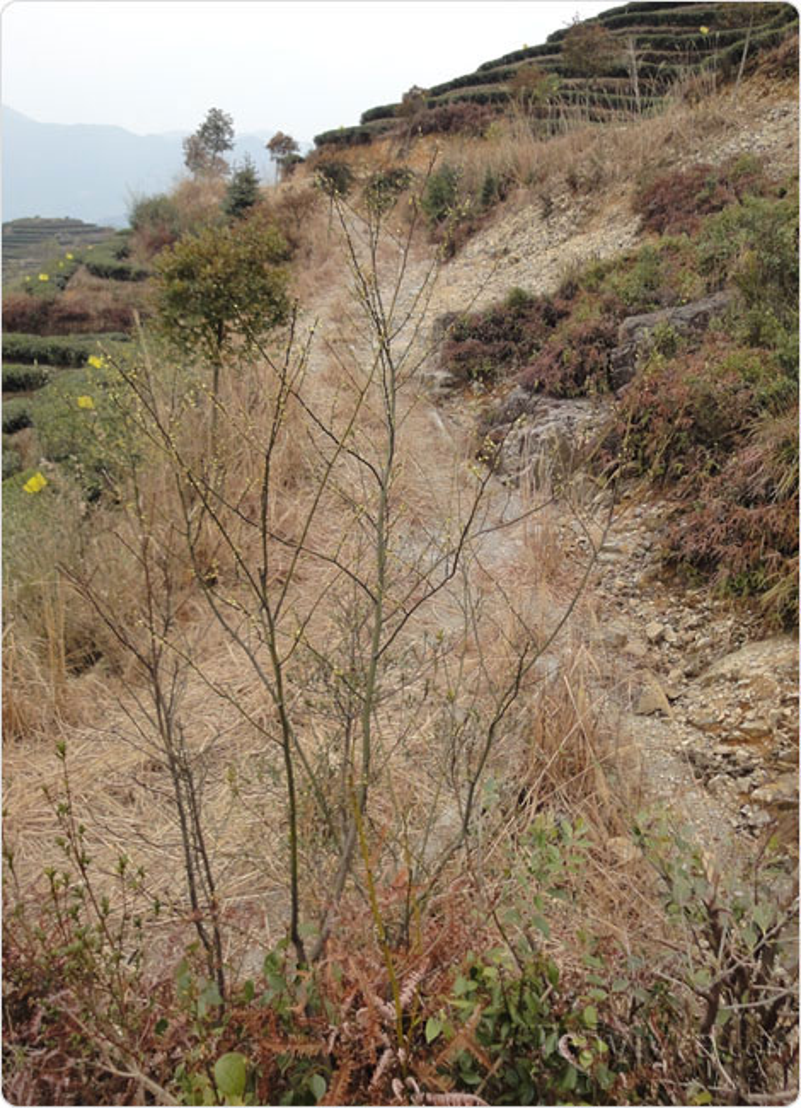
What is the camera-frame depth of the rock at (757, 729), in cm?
233.0
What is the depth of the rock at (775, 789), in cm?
210.8
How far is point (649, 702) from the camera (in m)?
2.539
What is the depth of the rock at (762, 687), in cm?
245.3
